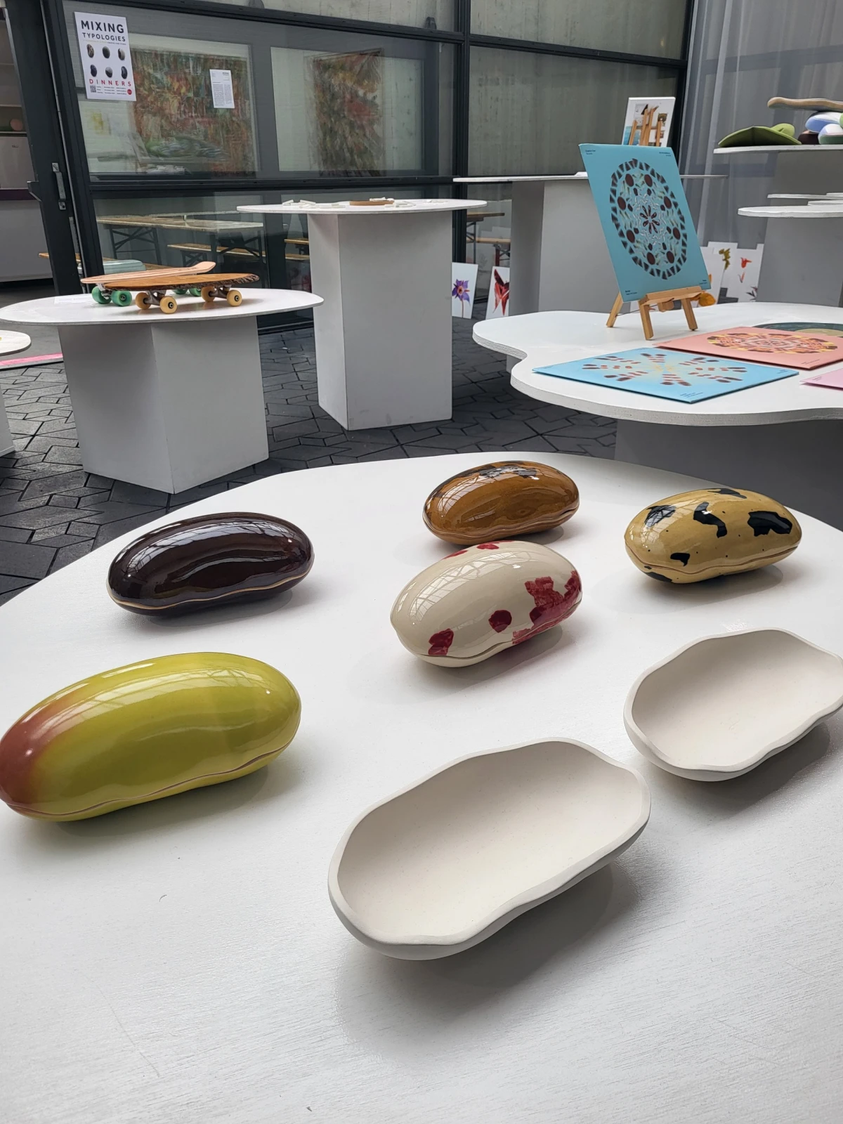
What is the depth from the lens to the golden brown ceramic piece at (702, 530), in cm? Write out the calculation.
Opposite edges: (626, 551), (793, 515)
Real size across the line of sight: about 17.5 cm
Size in the image = sqrt((793 - 626)^2 + (551 - 515)^2) = 171 px
Focal length: about 840 px
Depth = focal length * real size / size in the image = 840 * 17.5 / 171 = 86.0 cm
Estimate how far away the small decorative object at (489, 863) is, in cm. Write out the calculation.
Opposite edges: (340, 922), (623, 765)
Real size across the line of sight: about 20.4 cm
Size in the image = sqrt((623 - 340)^2 + (922 - 765)^2) = 324 px
Depth = focal length * real size / size in the image = 840 * 20.4 / 324 = 52.9 cm
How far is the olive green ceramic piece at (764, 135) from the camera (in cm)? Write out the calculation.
Opposite edges: (718, 143), (799, 141)
Real size across the line of sight: about 31.4 cm
Size in the image = sqrt((799 - 718)^2 + (143 - 141)^2) = 81 px
Depth = focal length * real size / size in the image = 840 * 31.4 / 81 = 325.6 cm
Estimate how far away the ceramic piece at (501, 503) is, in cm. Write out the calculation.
Opposite edges: (422, 517), (576, 485)
Real size across the line of sight: about 17.9 cm
Size in the image = sqrt((576 - 422)^2 + (517 - 485)^2) = 157 px
Depth = focal length * real size / size in the image = 840 * 17.9 / 157 = 95.8 cm
